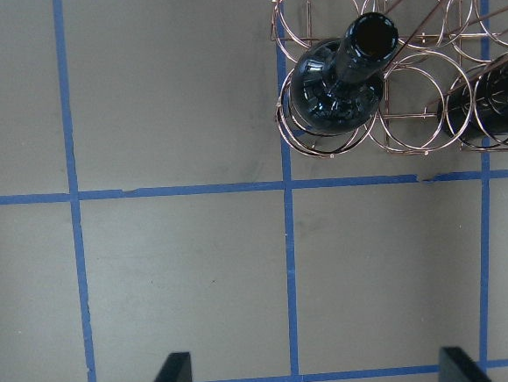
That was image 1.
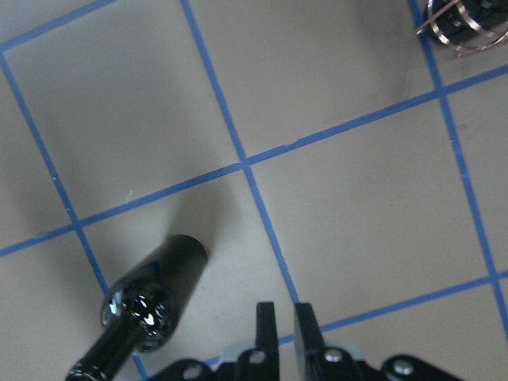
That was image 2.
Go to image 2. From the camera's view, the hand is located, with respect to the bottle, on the right.
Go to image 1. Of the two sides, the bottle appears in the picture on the right.
